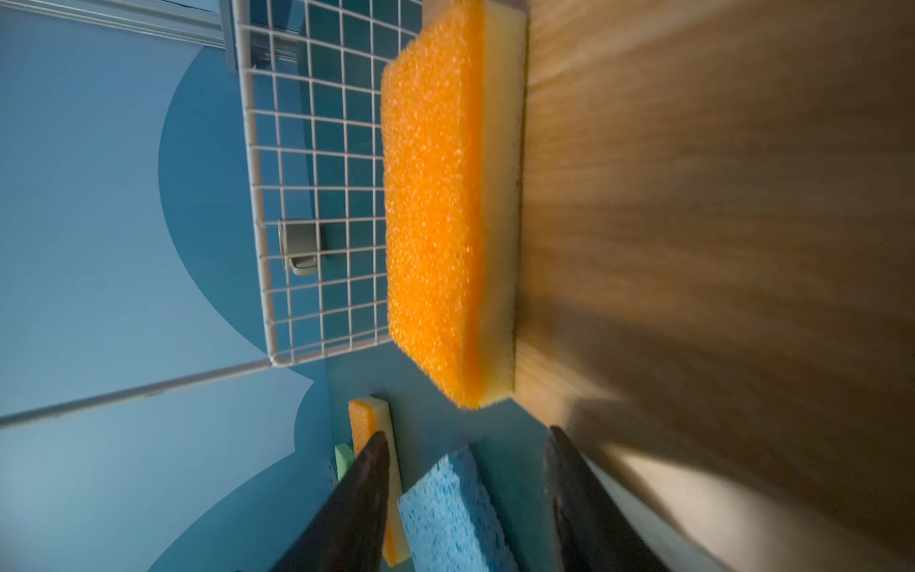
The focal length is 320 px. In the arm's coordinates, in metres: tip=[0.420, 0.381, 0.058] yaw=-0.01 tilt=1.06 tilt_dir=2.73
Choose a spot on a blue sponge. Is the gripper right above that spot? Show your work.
Blue sponge: at (452, 527)
Spot straight below the gripper: (527, 413)
Gap right in the picture ≈ -0.052 m
Gap up in the picture ≈ -0.085 m
Picture right, in the arm's axes = (cos(yaw), sin(yaw)) = (cos(-0.01), sin(-0.01)) = (1.000, -0.010)
Picture up, in the arm's axes = (-sin(yaw), cos(yaw)) = (0.010, 1.000)
Move = gap right × picture right + gap up × picture up = -0.052 × (1.000, -0.010) + (-0.085) × (0.010, 1.000) = (-0.053, -0.084) m
Goal = tip + move = (0.420, 0.381) + (-0.053, -0.084) = (0.367, 0.297) m
Distance to move = √((-0.053)² + (-0.084)²) = 0.099 m
Lined up (within 0.02 m)? 0.099 ≥ 0.02, so no
